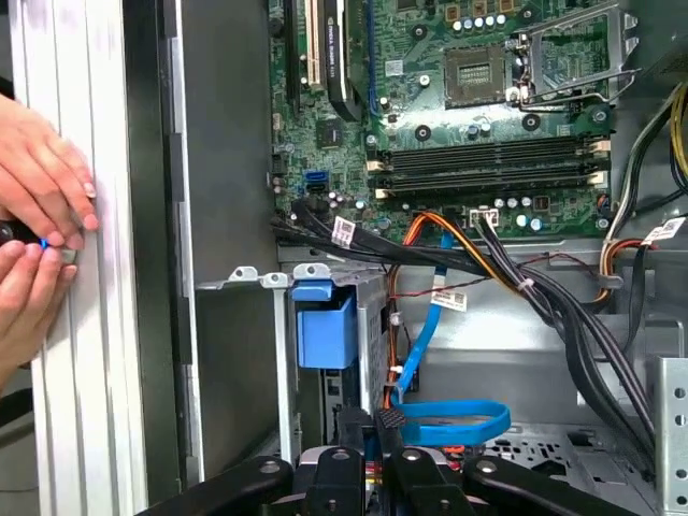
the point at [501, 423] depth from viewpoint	0.178 meters
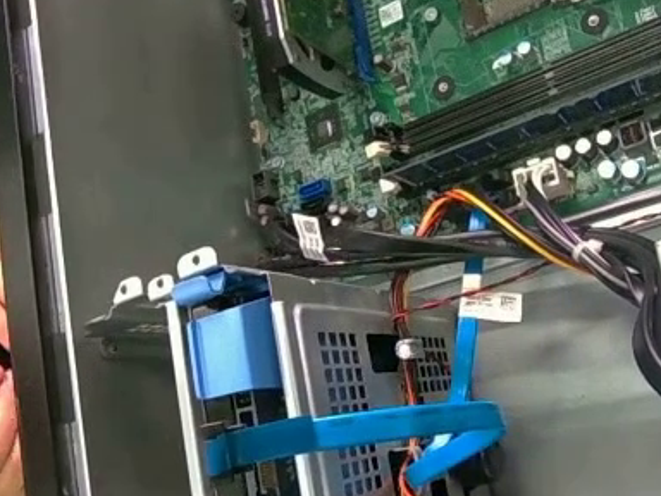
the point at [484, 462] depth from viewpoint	0.294 meters
